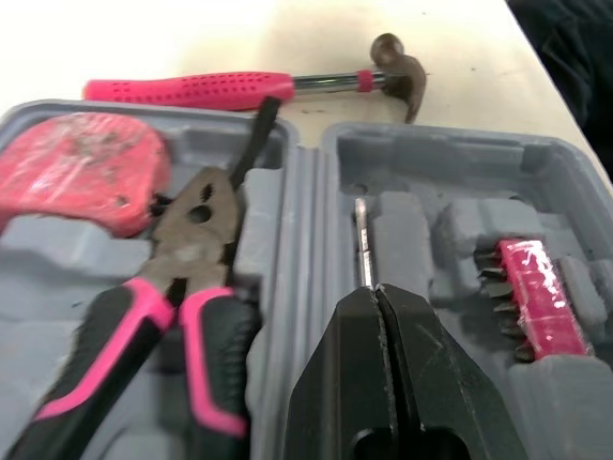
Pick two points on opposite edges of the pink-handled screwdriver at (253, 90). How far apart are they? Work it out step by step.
True size ≈ 15.2 cm
Endpoints: (83, 93), (381, 88)
Size in the image = √((381 − 83)² + (93 − 88)²) = 298 px
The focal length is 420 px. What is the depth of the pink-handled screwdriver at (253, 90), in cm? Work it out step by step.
Distance = focal length × true size ÷ size in the image = 420 × 15.2 ÷ 298 = 21.4 cm
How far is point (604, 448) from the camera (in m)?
0.106
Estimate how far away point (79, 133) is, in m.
0.162
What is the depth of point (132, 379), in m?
0.118
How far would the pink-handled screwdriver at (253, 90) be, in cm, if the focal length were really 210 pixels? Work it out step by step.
Distance = focal length × true size ÷ size in the image = 210 × 15.2 ÷ 298 = 10.7 cm
